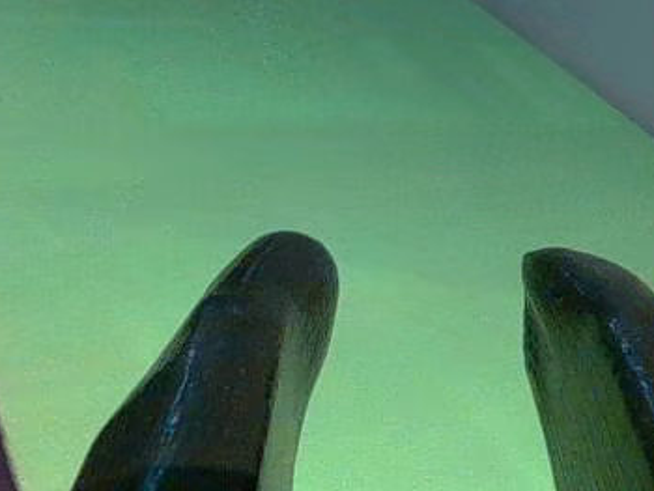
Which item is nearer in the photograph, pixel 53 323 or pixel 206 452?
pixel 206 452

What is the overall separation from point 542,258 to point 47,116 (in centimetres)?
30.2

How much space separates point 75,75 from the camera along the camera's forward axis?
1.252 ft

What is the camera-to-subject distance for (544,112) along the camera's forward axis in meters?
0.49

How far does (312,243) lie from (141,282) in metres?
0.20

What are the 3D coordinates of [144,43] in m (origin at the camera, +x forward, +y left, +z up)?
(0.427, 0.102, 0.114)

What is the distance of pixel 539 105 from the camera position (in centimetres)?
50.0

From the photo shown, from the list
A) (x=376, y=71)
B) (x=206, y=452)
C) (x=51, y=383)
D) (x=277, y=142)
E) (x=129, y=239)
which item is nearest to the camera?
(x=206, y=452)

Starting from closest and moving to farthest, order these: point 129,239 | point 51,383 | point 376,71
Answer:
point 51,383, point 129,239, point 376,71

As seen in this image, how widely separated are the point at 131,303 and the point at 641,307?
8.82 inches

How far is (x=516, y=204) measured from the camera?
15.69 inches

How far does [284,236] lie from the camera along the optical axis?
3.87 inches

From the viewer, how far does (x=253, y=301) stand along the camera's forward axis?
7.7cm

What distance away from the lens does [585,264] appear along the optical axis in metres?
0.09

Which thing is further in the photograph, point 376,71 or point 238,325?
point 376,71

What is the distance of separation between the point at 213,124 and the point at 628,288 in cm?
32.1

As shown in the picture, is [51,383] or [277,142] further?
[277,142]

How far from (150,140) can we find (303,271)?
282mm

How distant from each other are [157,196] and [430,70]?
0.810 ft

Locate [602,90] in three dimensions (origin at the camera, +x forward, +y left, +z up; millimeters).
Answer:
(560, -209, 117)

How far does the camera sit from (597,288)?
8.0 cm

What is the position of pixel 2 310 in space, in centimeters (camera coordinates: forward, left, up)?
(25.5, 10.7, -2.1)

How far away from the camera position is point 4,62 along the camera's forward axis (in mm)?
374
